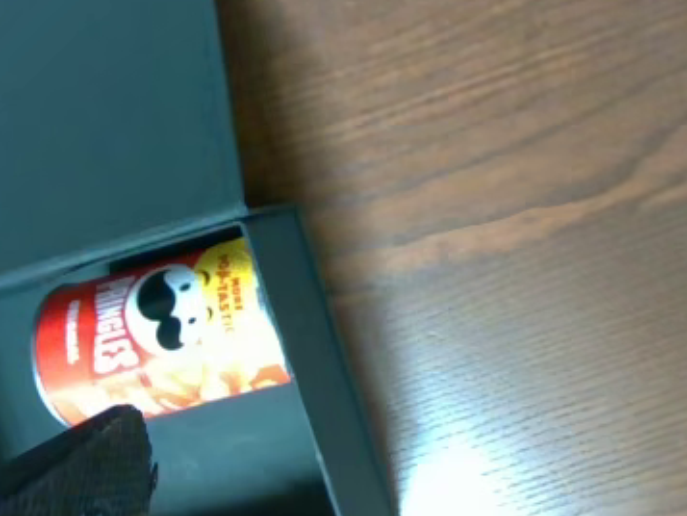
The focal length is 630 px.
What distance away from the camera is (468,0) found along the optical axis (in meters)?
0.294

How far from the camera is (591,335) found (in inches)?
12.14

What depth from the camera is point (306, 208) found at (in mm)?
322

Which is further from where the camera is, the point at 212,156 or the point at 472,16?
the point at 472,16

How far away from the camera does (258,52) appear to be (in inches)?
12.36

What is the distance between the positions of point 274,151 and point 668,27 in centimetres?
20.6

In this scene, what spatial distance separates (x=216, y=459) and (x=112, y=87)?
0.193m

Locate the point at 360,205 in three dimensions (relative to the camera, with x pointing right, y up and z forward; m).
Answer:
(0.010, 0.027, 0.317)

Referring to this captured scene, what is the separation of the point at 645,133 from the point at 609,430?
6.09 inches

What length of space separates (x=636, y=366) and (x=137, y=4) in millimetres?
294

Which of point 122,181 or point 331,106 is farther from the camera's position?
point 331,106

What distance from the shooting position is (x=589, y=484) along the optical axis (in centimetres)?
32.0

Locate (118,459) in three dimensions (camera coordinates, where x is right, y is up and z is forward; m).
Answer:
(-0.031, -0.028, 0.094)

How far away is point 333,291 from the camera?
0.326 m

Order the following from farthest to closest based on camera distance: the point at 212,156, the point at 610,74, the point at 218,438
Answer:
1. the point at 218,438
2. the point at 610,74
3. the point at 212,156

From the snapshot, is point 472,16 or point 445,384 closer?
point 472,16

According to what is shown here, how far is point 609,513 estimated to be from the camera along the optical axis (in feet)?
1.052

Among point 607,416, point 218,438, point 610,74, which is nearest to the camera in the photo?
point 610,74

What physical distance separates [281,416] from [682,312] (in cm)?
21.4

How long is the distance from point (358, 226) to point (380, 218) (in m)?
0.011

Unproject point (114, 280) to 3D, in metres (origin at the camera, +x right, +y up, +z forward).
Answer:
(-0.096, -0.009, 0.288)

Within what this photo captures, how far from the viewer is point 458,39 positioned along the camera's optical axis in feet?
0.976

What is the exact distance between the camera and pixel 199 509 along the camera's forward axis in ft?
1.155
